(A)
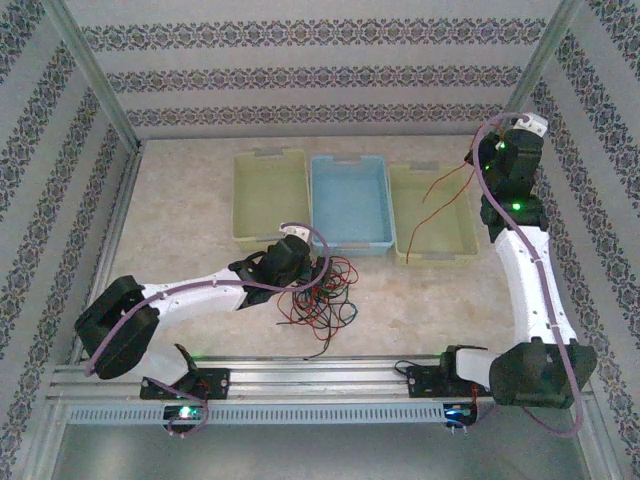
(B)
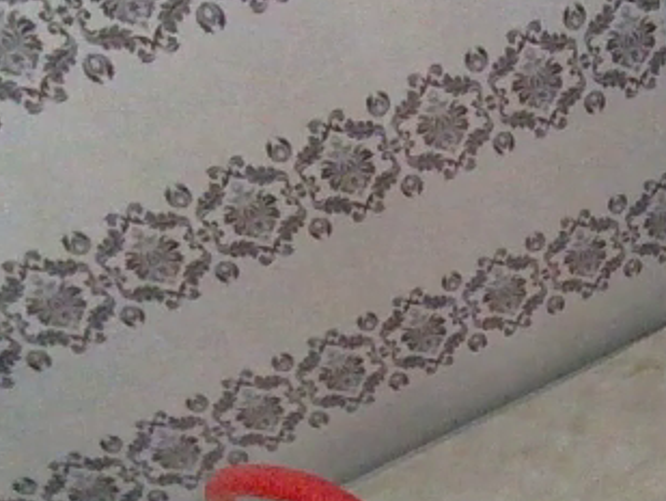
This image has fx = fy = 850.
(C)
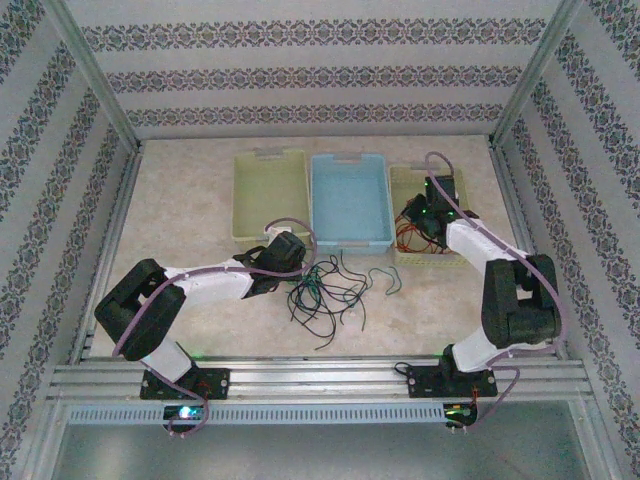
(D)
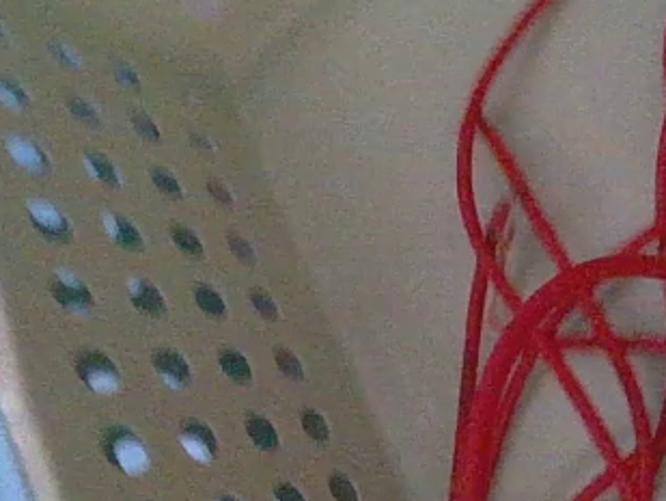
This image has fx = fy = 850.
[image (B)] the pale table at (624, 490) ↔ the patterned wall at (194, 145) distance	31.6 cm
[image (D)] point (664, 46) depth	15.9 cm
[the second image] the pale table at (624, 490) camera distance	48.4 cm
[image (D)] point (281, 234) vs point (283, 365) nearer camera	point (283, 365)
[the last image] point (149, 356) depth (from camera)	15.8 cm
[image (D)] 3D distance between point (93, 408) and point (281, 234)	7.8 cm
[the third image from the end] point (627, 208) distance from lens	54.2 cm
